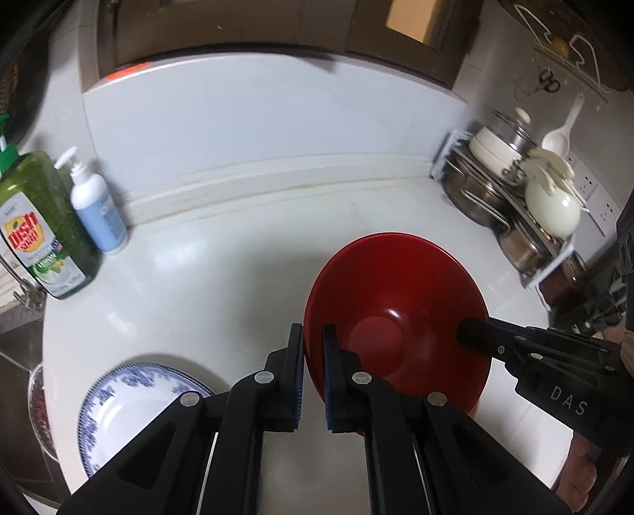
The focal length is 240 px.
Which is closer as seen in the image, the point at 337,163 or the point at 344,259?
the point at 344,259

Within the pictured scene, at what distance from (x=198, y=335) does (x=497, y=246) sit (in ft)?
2.009

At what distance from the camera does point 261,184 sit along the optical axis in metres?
0.377

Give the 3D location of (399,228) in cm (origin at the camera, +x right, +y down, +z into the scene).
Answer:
(14.9, -7.2, 40.4)

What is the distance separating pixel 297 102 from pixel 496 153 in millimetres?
416

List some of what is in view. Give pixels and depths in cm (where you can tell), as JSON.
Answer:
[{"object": "white counter", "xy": [237, 277], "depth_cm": 29.6}, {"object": "blue-and-white patterned plate", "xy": [131, 396], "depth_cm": 17.7}, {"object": "red bowl", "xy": [396, 285], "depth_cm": 15.8}, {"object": "white pump bottle", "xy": [97, 206]}, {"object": "green dish soap bottle", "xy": [40, 221]}]

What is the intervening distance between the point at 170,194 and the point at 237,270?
16.5 cm

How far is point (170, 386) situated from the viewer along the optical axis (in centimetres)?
18.6

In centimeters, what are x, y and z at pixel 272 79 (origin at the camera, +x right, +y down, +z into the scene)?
(-5.5, -25.3, 24.7)

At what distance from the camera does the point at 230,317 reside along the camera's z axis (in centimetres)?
26.3

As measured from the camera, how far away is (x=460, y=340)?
12.1 centimetres

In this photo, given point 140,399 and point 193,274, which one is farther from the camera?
point 193,274

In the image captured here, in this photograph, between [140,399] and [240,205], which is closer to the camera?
[140,399]

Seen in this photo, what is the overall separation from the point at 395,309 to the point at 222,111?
31.4 centimetres

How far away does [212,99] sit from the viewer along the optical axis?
0.237 meters

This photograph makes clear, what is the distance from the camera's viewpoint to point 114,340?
211mm

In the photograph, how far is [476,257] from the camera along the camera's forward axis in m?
0.407

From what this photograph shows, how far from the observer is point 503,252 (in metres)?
0.440
